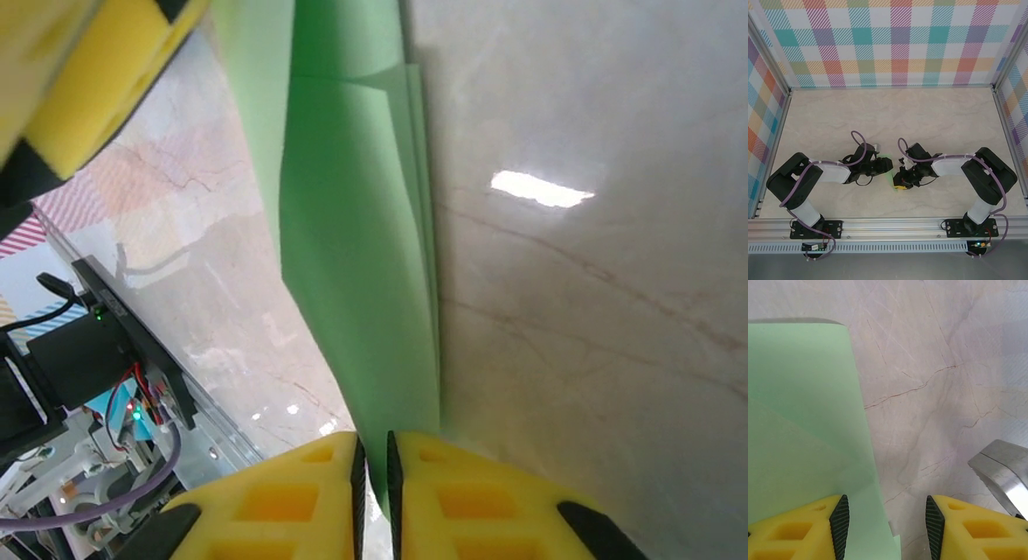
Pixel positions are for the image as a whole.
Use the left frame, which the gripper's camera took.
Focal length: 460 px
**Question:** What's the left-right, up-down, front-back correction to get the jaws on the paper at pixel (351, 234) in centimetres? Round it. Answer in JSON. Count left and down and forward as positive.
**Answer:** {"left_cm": 0, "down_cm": -5, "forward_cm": 0}

